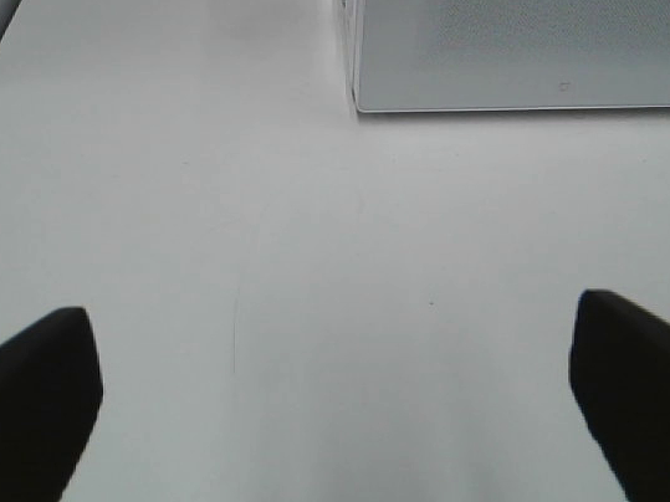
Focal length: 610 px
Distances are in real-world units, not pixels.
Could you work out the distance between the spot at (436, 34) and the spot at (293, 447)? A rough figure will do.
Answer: about 0.30 m
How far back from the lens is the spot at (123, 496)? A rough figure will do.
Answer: about 0.33 m
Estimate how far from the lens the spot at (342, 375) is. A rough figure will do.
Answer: about 0.38 m
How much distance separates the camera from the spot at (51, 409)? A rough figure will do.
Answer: about 0.10 m
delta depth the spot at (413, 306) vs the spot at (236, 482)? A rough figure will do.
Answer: about 0.07 m
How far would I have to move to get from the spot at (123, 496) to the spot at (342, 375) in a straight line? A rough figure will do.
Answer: about 0.13 m
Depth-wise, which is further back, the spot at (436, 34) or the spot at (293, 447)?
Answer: the spot at (436, 34)
